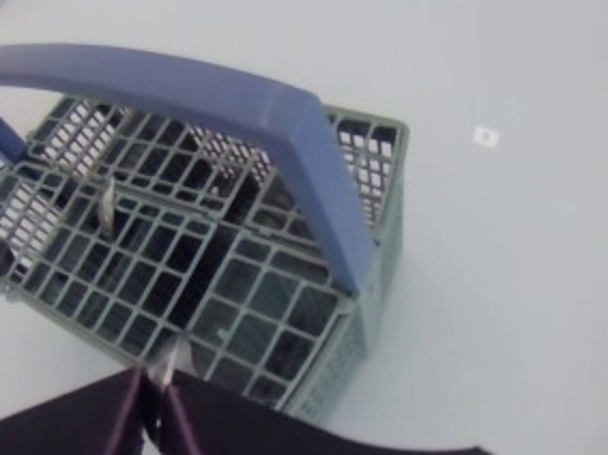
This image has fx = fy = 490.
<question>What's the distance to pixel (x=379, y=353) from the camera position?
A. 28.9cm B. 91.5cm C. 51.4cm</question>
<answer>A.</answer>
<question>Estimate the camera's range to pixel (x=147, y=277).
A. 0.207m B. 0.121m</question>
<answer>A.</answer>
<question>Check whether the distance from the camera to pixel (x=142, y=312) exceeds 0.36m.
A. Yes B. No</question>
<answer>B.</answer>
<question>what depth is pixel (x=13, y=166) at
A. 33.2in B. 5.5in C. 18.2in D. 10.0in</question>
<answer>D.</answer>
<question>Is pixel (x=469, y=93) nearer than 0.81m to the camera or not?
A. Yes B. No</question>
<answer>A.</answer>
